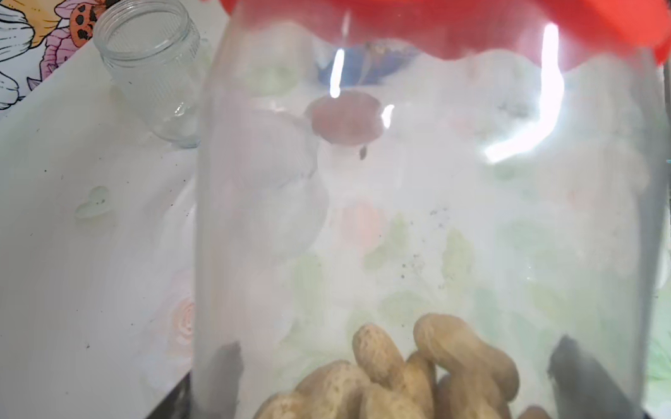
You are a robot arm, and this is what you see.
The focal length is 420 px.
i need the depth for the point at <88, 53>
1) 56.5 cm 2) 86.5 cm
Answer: 1
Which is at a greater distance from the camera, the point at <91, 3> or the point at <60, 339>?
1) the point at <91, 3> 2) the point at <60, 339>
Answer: 1
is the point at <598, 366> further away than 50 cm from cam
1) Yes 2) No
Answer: 2
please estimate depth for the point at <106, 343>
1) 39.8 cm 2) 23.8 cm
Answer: 1
